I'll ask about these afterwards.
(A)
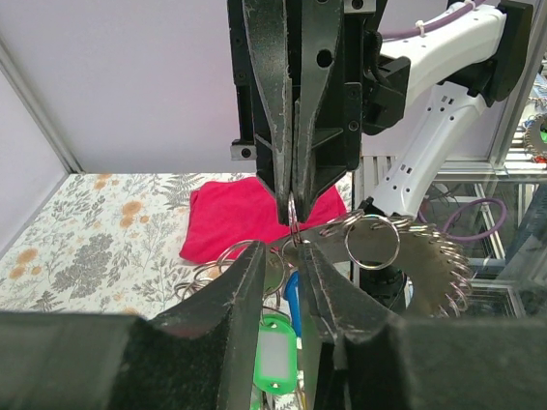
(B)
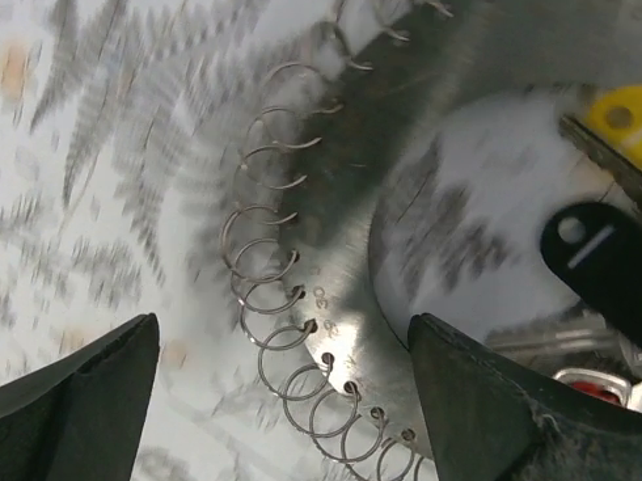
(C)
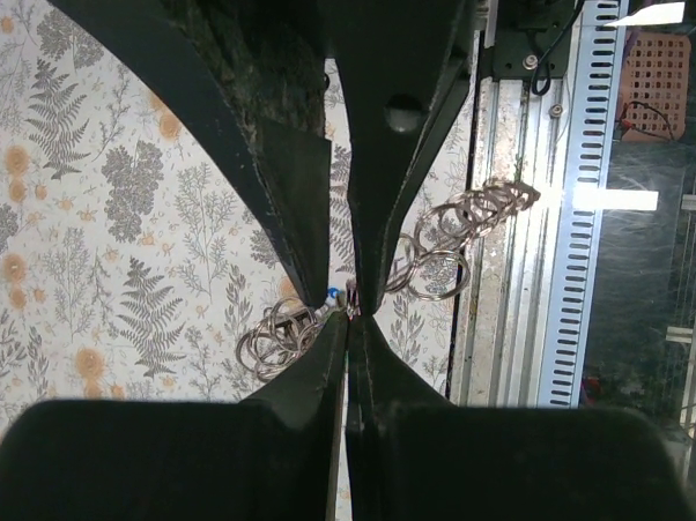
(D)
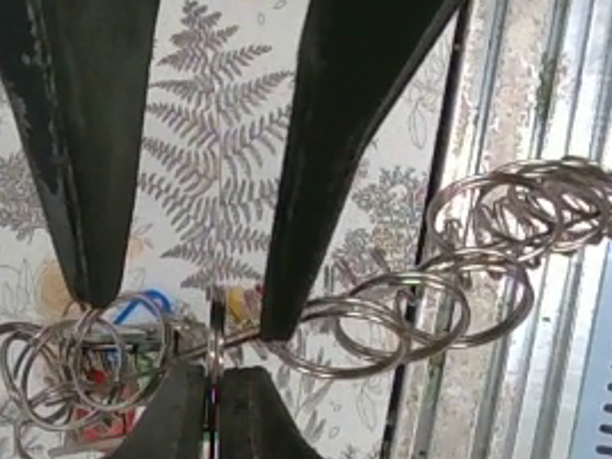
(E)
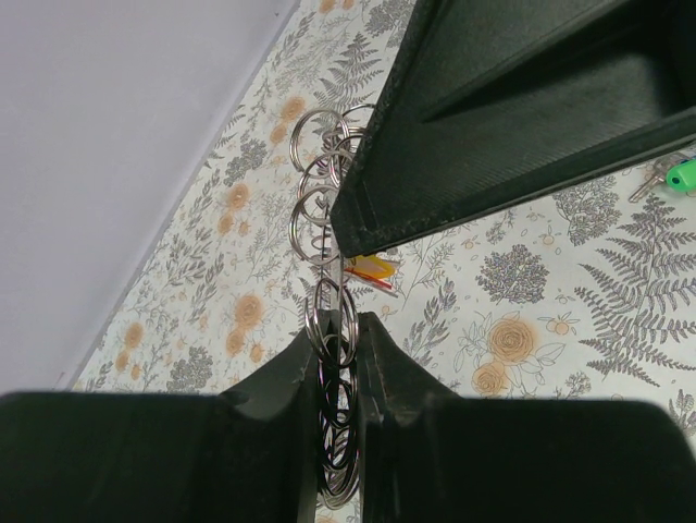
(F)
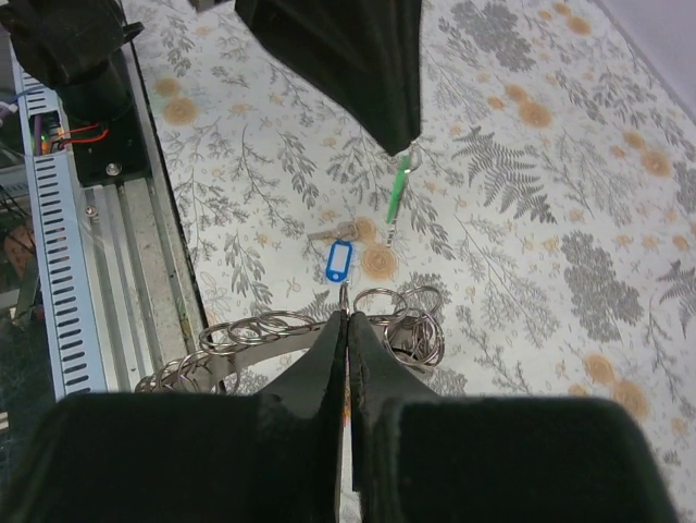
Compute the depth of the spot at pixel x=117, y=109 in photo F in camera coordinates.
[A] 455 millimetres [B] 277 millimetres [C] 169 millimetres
[A]
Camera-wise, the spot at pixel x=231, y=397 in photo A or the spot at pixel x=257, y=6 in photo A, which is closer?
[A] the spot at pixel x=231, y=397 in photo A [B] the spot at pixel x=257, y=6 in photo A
[A]
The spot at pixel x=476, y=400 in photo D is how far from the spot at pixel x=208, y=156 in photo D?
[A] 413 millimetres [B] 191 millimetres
[B]
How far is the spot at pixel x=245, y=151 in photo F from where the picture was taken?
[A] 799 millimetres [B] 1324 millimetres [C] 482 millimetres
[C]
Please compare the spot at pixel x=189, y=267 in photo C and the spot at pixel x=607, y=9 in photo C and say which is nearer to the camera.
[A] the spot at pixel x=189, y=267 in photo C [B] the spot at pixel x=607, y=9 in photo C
[B]
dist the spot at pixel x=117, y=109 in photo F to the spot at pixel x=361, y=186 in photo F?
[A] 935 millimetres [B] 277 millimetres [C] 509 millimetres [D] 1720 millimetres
[B]
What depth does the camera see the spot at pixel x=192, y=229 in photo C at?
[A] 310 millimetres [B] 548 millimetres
[B]
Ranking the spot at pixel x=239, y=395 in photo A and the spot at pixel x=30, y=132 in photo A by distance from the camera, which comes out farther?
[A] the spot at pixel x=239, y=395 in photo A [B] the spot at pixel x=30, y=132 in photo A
[B]
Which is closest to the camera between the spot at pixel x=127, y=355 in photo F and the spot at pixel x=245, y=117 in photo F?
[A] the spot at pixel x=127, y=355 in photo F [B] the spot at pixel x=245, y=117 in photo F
[A]
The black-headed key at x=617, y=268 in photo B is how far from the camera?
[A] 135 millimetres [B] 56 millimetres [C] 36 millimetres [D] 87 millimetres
[A]
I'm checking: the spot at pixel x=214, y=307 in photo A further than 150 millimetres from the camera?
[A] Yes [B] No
[B]
